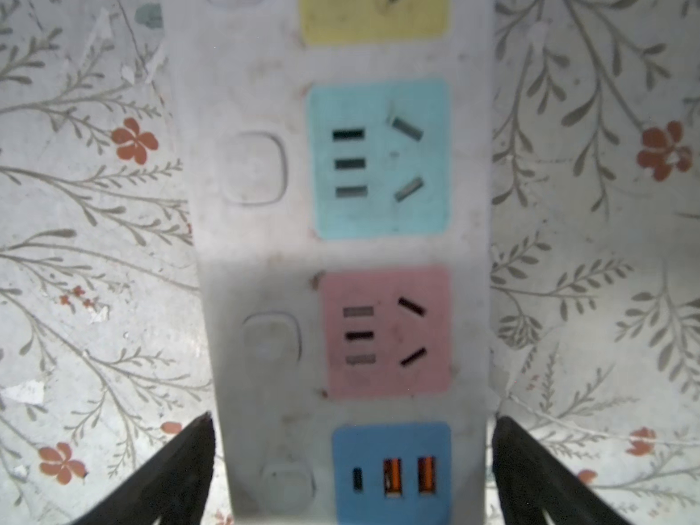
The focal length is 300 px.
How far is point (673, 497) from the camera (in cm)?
12.4
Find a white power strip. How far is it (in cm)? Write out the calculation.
Position in the image: (336, 135)
Opposite edges: (199, 267), (488, 267)
Size in pixels = 488 - 199 = 289 px
Real size ≈ 7.5 cm
Depth = focal length × real size / size in pixels = 300 × 7.5 / 289 = 7.8 cm
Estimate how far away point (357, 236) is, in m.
0.076
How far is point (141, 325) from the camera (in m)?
0.112
